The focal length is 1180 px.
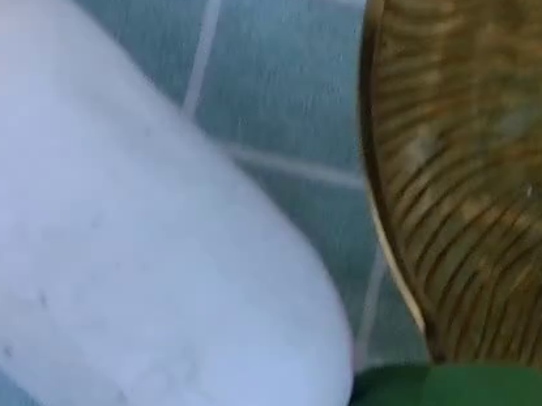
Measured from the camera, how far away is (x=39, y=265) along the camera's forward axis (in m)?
0.203

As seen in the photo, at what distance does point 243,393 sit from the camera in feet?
0.679

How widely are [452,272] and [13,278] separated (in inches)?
3.53

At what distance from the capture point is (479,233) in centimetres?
25.5

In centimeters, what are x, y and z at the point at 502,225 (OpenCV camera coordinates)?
(5.1, 0.5, 25.9)

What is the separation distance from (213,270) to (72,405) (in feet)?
0.116

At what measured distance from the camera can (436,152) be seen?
247mm

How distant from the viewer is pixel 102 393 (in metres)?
0.207

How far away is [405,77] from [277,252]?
4.7 cm

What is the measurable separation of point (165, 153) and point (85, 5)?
0.184 feet

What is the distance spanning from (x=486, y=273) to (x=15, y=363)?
0.100m

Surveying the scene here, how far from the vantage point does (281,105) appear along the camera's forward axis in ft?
0.850

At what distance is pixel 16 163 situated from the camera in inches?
7.97

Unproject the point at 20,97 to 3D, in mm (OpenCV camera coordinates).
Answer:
(-42, -18, 204)

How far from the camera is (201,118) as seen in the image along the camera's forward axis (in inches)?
10.13

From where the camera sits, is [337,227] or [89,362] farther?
[337,227]

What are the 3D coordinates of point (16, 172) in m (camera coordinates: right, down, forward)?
(-0.042, -0.005, 0.202)

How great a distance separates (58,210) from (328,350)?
54 millimetres

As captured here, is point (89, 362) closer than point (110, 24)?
Yes

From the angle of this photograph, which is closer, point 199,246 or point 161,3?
point 199,246

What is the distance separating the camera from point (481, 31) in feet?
0.846
